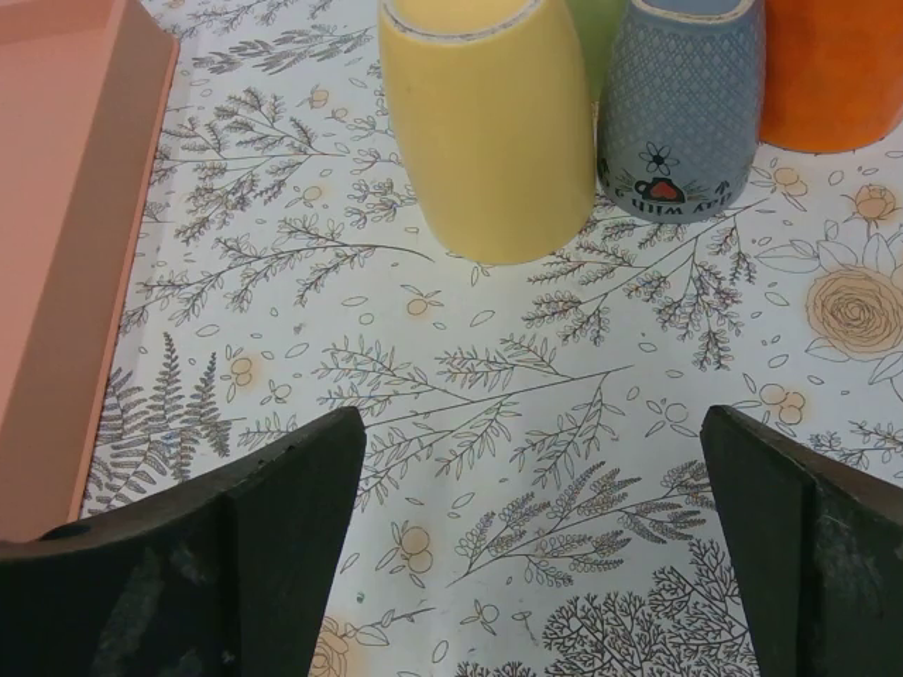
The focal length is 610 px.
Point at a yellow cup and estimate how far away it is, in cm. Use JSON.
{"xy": [486, 85], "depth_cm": 19.2}
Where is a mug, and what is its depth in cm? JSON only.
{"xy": [680, 105], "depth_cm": 21.8}
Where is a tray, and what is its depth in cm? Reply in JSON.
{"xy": [48, 66], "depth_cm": 34.1}
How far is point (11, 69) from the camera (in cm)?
34.2
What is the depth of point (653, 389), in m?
0.234
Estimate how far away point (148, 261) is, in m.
0.289
